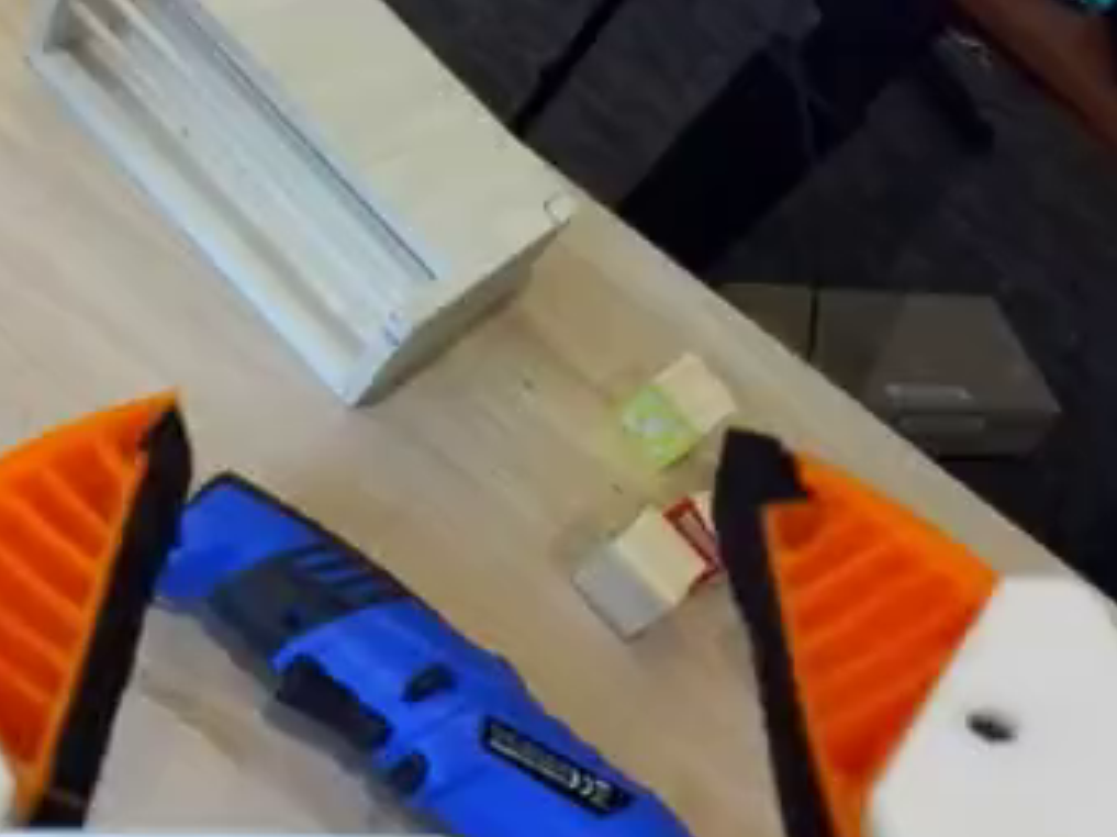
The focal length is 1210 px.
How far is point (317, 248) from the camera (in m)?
0.44
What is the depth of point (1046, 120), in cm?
302.3
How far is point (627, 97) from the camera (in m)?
2.23
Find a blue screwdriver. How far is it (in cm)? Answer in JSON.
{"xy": [429, 746], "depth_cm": 33.8}
